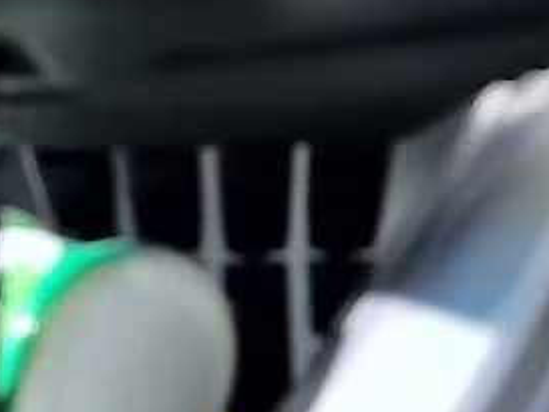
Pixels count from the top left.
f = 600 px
How much farther from the camera is the point at 181,272 than the point at 497,384? I need it in millimetres. -> ~20 mm
Report the depth value at the point at 513,336. I need it in millimetres. -> ~63 mm
What's the distance from my viewpoint to the point at 31,131? I need it in millimetres. -> ~64 mm
Find the distance between the point at 543,103 and the camera. I need it in millimetres. -> ~76 mm
What's the depth of the point at 527,400 in this frame? I need it in millimetres. -> ~77 mm
What's the z-distance of the point at 539,159 from the camera? I need it in millimetres. -> ~72 mm
